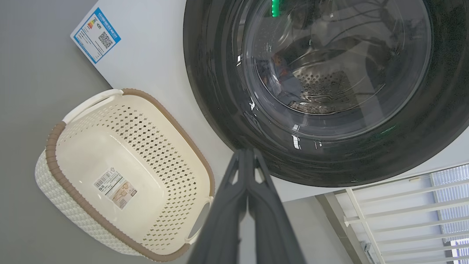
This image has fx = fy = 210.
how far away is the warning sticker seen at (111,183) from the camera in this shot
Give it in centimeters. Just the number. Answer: 42.5
